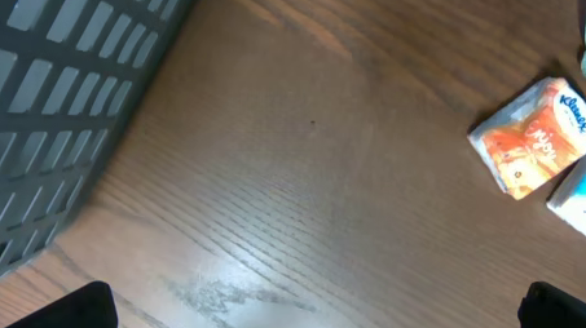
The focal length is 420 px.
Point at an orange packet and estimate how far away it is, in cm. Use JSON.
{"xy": [541, 132], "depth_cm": 27.2}
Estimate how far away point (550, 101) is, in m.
0.273
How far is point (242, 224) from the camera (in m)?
0.320
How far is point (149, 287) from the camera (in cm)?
32.6
